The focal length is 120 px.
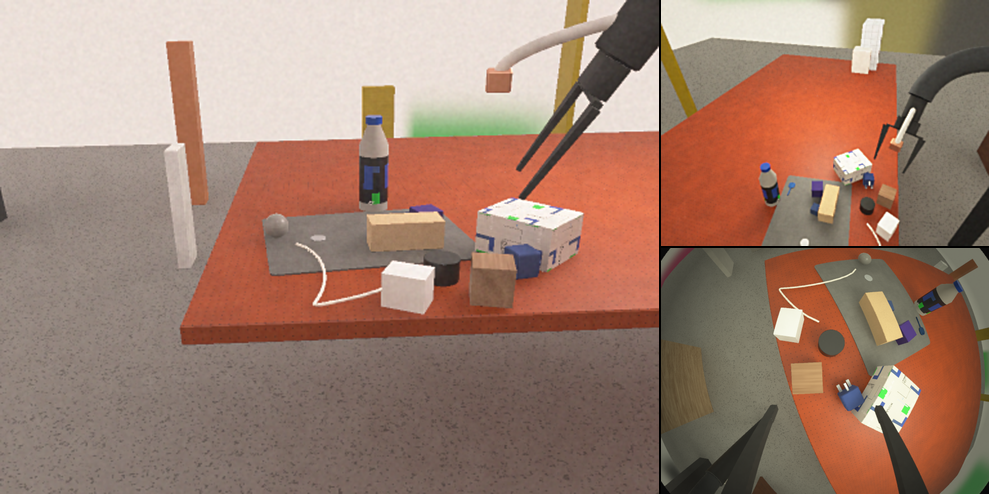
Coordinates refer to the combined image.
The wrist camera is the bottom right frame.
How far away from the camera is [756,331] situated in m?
0.881

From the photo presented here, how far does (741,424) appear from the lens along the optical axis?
2.840 ft

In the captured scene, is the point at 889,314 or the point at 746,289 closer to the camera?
the point at 889,314

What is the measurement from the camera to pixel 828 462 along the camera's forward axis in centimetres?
25.5

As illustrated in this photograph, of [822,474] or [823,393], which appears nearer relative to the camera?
[823,393]

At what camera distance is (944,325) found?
11.53 inches

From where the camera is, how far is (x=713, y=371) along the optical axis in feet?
2.753

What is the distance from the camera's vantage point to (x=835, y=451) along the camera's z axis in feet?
0.841

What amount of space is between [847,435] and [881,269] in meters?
0.488

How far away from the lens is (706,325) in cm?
82.3

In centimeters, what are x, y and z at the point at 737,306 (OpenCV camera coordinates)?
(-84.0, -62.0, 85.9)

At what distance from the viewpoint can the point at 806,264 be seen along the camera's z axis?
25.0 cm

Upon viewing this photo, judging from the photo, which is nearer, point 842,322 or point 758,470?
point 842,322

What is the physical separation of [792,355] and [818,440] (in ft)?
0.652

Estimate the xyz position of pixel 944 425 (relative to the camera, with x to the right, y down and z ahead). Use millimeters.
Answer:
(490, 225, 295)

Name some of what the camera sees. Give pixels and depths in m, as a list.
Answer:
- block (789,325): 0.203 m
- cylinder (830,343): 0.222 m
- box (880,318): 0.215 m
- cube (807,377): 0.200 m
- plug (850,396): 0.219 m

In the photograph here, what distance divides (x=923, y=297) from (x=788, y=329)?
0.375 m

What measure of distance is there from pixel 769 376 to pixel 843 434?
800mm
